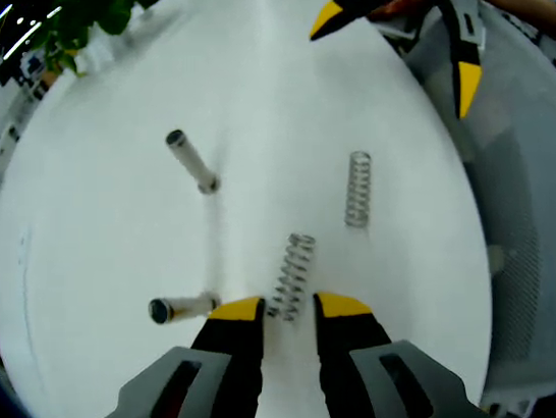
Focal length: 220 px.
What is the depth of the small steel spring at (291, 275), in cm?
12.7
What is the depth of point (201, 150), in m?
0.167
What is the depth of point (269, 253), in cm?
13.2
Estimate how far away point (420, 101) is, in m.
0.184
